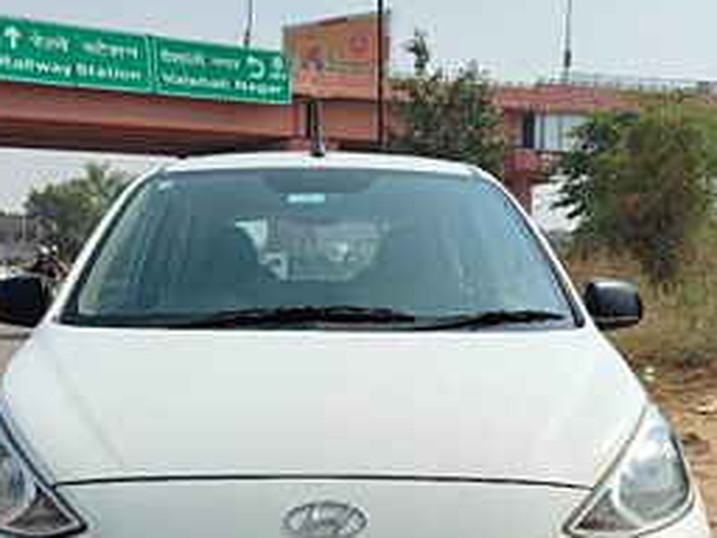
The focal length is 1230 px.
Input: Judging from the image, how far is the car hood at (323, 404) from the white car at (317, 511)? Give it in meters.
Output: 0.35
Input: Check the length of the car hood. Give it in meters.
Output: 1.37
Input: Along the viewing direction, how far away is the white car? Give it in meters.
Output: 2.31
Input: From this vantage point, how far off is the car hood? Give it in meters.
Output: 2.59
